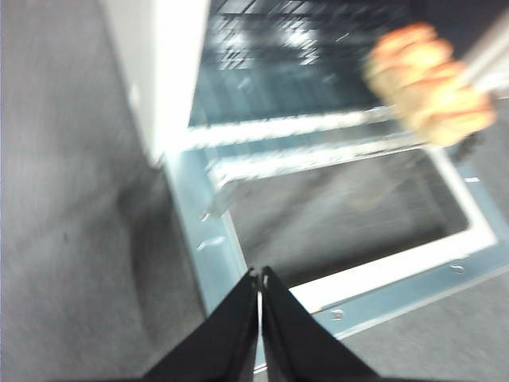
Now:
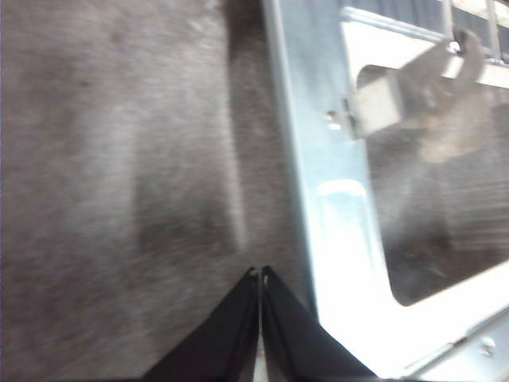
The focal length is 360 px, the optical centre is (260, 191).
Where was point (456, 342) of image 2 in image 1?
[310, 315]
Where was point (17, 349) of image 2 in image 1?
[89, 338]
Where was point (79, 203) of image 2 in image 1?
[110, 275]
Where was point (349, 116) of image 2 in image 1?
[217, 211]
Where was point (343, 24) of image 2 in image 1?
[208, 172]
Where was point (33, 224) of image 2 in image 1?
[92, 287]
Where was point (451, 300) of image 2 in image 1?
[302, 292]
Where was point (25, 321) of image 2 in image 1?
[91, 327]
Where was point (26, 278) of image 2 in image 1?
[91, 309]
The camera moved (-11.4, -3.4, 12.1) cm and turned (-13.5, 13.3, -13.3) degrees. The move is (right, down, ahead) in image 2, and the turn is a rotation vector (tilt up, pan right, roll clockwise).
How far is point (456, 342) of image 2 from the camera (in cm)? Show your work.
In image 1: (310, 315)
Lens distortion: small
With the camera's turn undone = (310, 315) rotated by (13.5, -13.3, 13.3) degrees = (207, 224)
Parallax in x = 207 − 456 = -249 px
Pixels from centre = 207 − 260 = -53 px
Depth = (focal length × move right − pixels from centre × move ahead) ÷ parallax = (360 × (-11.4) − (-53) × 12.1) ÷ (-249) = (-4104 − (-641.3)) ÷ (-249) = -3462.7 ÷ (-249) = 13.9 cm
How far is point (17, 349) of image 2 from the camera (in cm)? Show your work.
In image 1: (89, 338)
Lens distortion: small
With the camera's turn undone = (89, 338) rotated by (13.5, -13.3, 13.3) degrees = (-38, 205)
Parallax in y = 205 − 349 = -144 px
Pixels from centre = 205 − 191 = 14 px
Depth = (focal length × move down − pixels from centre × move ahead) ÷ parallax = (360 × (-3.4) − 14 × 12.1) ÷ (-144) = (-1224 − 169.4) ÷ (-144) = -1393.4 ÷ (-144) = 9.7 cm
